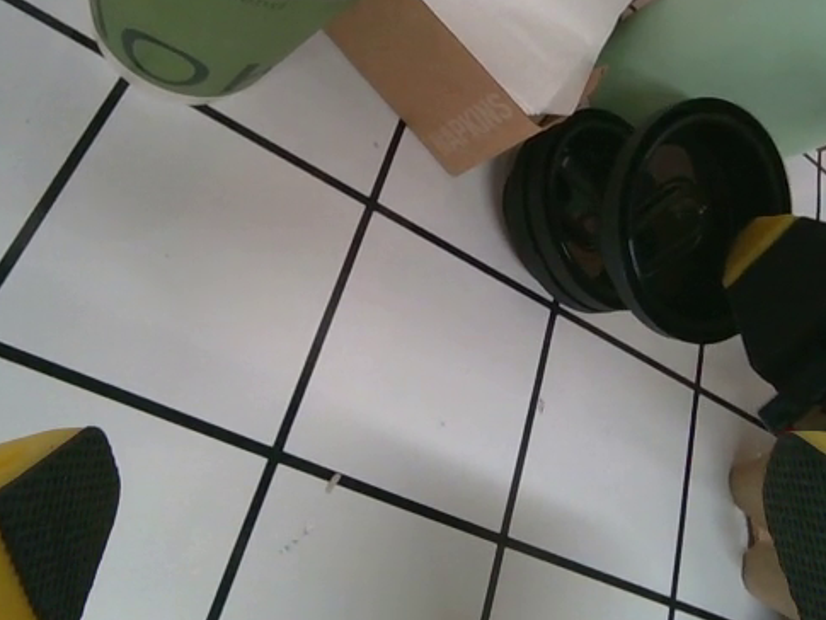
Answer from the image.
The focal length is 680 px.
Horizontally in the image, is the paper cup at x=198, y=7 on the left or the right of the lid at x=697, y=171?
Left
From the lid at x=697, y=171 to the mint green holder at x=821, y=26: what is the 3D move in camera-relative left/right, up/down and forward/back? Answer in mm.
49 mm to the right; 57 mm up; 1 mm back
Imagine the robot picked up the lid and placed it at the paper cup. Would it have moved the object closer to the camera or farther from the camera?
Closer
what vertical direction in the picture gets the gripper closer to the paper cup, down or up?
Up
